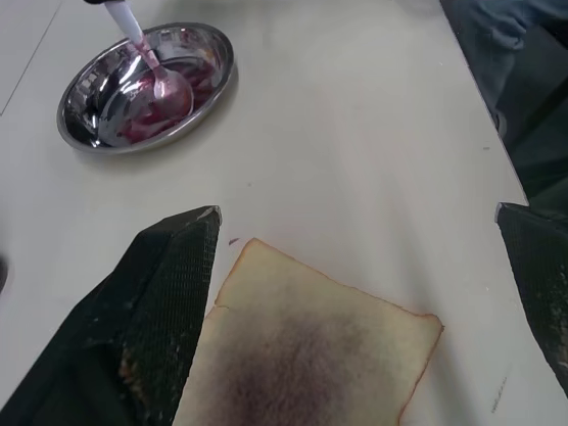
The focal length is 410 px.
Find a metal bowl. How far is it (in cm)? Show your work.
Pixel: (94, 116)
Edges: (58, 129), (233, 53)
Apparent span = sqrt((233 - 58)^2 + (129 - 53)^2) = 191 px
True span ≈ 13.7 cm
Depth = focal length * true span / apparent span = 410 * 13.7 / 191 = 29.4 cm
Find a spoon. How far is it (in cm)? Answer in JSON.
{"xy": [174, 93], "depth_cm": 31.5}
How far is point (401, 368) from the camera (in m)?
0.171
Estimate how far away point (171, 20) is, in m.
0.387
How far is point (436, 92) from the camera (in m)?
0.271
